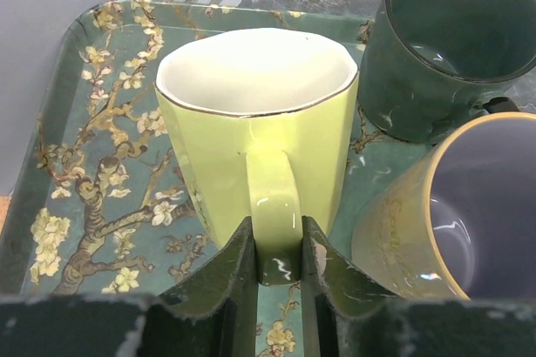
<question>Which arrow key, left or right, moves a cursor on this image from the cream mug @ (x=256, y=85) toward the dark green mug @ (x=459, y=36)? Answer in JSON.</question>
<answer>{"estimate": "right"}</answer>
<question>To approach the dark green mug @ (x=459, y=36) from the side facing the cream mug @ (x=256, y=85), do I come in from the left or right, in the camera view? Answer in JSON.</question>
<answer>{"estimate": "left"}</answer>
